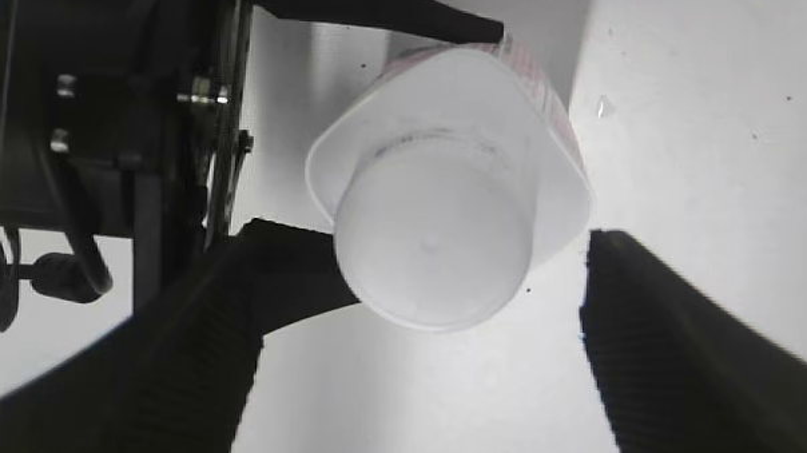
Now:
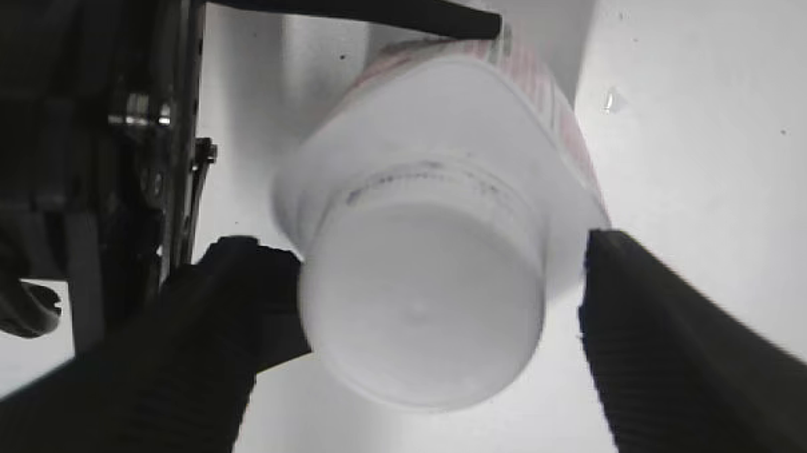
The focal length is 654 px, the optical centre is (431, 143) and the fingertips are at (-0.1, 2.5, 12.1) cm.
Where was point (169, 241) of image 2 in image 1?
[213, 212]
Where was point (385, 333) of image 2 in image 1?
[403, 261]
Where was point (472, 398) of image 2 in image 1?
[472, 320]
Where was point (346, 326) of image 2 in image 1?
[372, 256]
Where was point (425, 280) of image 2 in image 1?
[436, 217]
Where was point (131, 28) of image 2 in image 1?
[195, 26]
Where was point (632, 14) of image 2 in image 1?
[620, 29]
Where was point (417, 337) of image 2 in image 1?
[429, 264]
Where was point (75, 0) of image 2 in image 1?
out of view
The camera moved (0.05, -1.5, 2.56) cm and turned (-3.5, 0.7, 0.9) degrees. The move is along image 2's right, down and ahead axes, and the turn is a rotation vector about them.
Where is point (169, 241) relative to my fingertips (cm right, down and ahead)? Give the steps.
In image 1: (213, 212)
Lens distortion: small
Without the rotation = (213, 212) rotated by (3.5, -0.7, -0.9) degrees = (206, 175)
Parallax in y = 175 - 241 = -66 px
Pixels from centre = 175 - 143 = 32 px
Depth = (focal length * move down - pixels from centre * move ahead) / parallax = (654 * (-1.5) - 32 * 2.56) / (-66) = (-981 - 81.92) / (-66) = -1062.92 / (-66) = 16.1 cm
Right of the camera = (x - centre x) * depth / focal length = (169 - 431) * 16.1 / 654 = -6.4 cm
Down from the camera = (y - centre y) * depth / focal length = (241 - 143) * 16.1 / 654 = 2.4 cm
From the fingertips = (right, down, depth) - fingertips = (-6.4, 2.4, 16.1) - (-0.1, 2.5, 12.1) = (-6.3, -0.1, 4.0) cm
Between the fingers? no
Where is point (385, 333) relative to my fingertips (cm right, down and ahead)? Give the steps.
In image 1: (403, 261)
Lens distortion: small
Without the rotation = (403, 261) rotated by (3.5, -0.7, -0.9) degrees = (397, 221)
Parallax in y = 221 - 333 = -112 px
Pixels from centre = 221 - 143 = 78 px
Depth = (focal length * move down - pixels from centre * move ahead) / parallax = (654 * (-1.5) - 78 * 2.56) / (-112) = (-981 - 199.68) / (-112) = -1180.68 / (-112) = 10.5 cm
Right of the camera = (x - centre x) * depth / focal length = (385 - 431) * 10.5 / 654 = -0.7 cm
Down from the camera = (y - centre y) * depth / focal length = (333 - 143) * 10.5 / 654 = 3.1 cm
From the fingertips = (right, down, depth) - fingertips = (-0.7, 3.1, 10.5) - (-0.1, 2.5, 12.1) = (-0.6, 0.6, -1.6) cm
Between the fingers? yes
